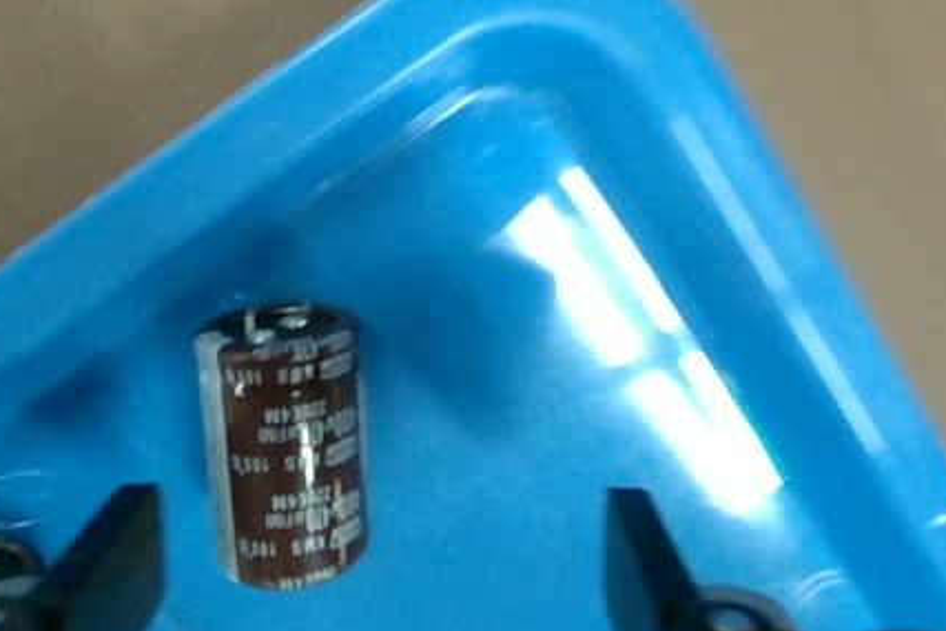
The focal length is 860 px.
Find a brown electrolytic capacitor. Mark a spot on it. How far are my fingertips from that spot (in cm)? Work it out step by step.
Where the fingertips would meet: at (382, 544), depth ≈ 16.4 cm
Brown electrolytic capacitor: at (286, 443), depth ≈ 14.6 cm
Ahead = object depth - fingertip depth = 14.6 - 16.4 = -1.8 cm
Right of the fingertips ≈ -1.5 cm
Down from the fingertips ≈ -2.4 cm
Straight-line distance = √(ahead² + right² + down²) = √((-1.8)² + (-1.5)² + (-2.4)²) = 3.4 cm
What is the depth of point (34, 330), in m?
0.136
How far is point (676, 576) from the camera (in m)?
0.122
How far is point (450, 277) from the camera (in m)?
0.171
